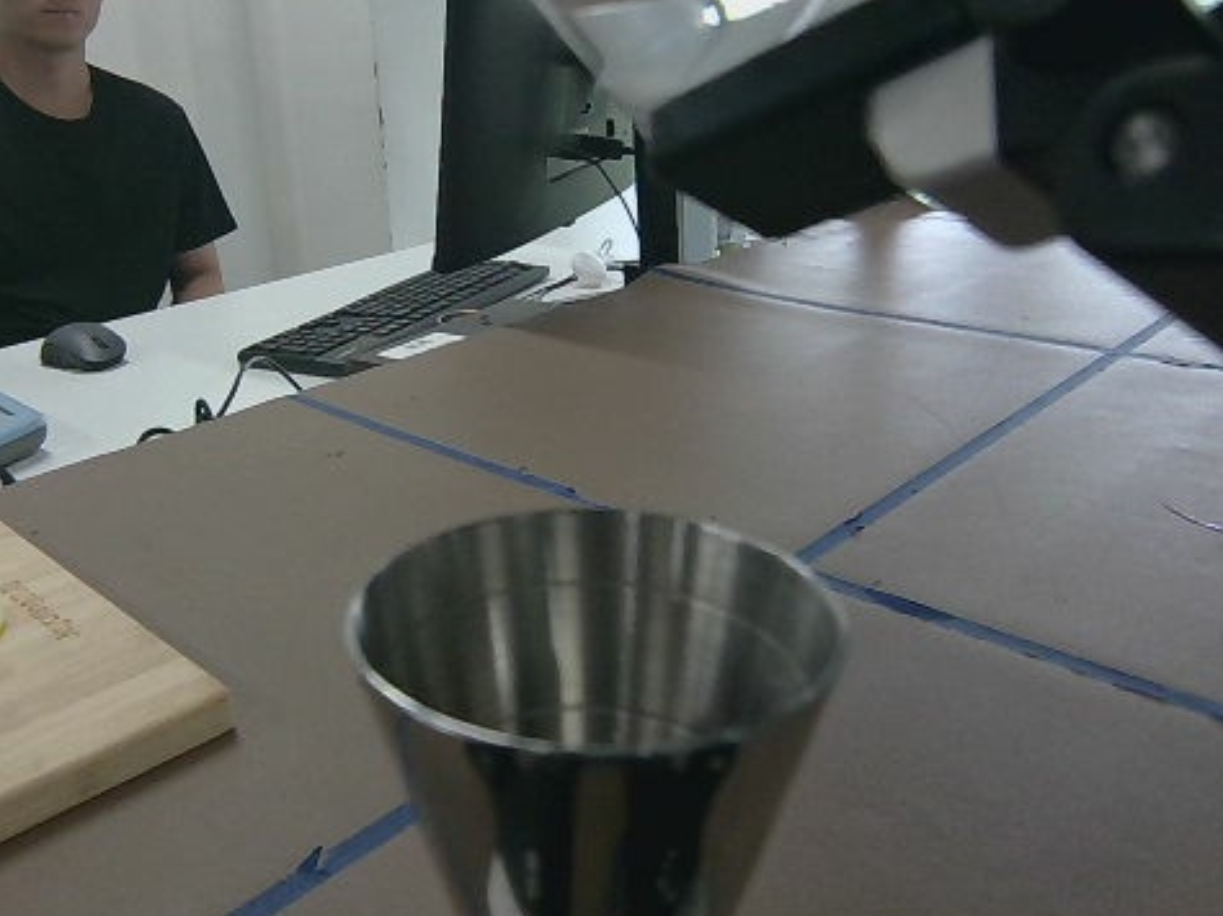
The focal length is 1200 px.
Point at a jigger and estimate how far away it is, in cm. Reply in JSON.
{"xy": [571, 798], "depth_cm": 19.1}
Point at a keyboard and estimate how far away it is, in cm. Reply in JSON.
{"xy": [347, 326], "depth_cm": 130.6}
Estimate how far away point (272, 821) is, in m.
0.40
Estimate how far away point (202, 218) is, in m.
1.86
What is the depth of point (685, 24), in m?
0.12
